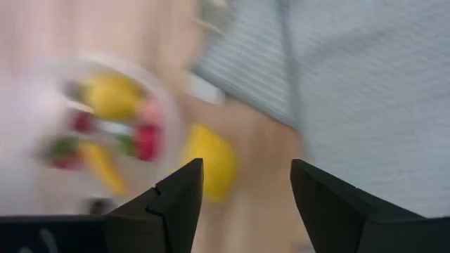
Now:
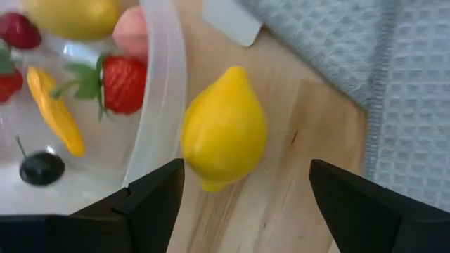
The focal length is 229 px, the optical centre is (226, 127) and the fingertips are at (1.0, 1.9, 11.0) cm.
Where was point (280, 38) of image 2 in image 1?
[236, 97]
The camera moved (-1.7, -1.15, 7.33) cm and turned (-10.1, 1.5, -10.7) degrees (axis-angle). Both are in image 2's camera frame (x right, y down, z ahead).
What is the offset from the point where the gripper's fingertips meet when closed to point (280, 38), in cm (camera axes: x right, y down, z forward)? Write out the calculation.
Same point in image 1: (236, 97)
Lens distortion: small
Without the rotation = (236, 97) rotated by (10.1, -1.5, 10.7) degrees = (240, 57)
Disparity in x = 240 − 280 = -40 px
Pixels from centre = 240 − 226 = 14 px
Depth = (focal length × move right − pixels from centre × move ahead) / disparity = (229 × (-1.7) − 14 × 7.33) / (-40) = (-389.3 − 102.62) / (-40) = -491.92 / (-40) = 12.3 cm
Right of the camera = (x − centre x) × depth / focal length = (280 − 226) × 12.3 / 229 = 2.9 cm
Down from the camera = (y − centre y) × depth / focal length = (38 − 127) × 12.3 / 229 = -4.8 cm
Offset = (right, down, depth) − fingertips = (2.9, -4.8, 12.3) − (1.0, 1.9, 11.0) = (1.9, -6.7, 1.3) cm
If I closed now, would that point be between the fingertips? no
